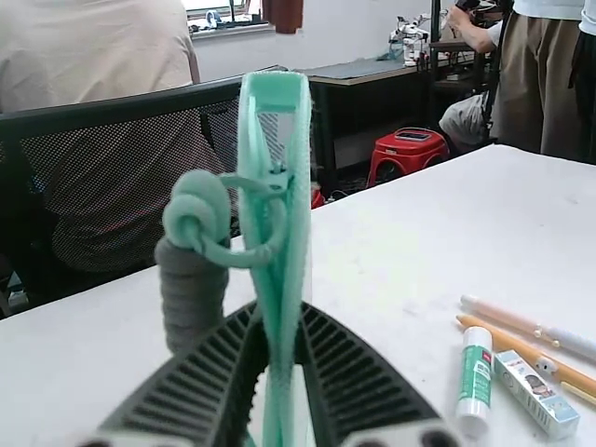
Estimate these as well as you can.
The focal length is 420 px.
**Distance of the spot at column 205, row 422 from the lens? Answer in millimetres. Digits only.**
83

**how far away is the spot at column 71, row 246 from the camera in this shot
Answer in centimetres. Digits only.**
74.2

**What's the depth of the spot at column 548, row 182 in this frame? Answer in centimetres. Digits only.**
54.2

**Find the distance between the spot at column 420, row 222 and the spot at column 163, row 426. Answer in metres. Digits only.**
0.455

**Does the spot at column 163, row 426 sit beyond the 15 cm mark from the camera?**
No.

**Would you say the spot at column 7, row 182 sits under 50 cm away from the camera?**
No.

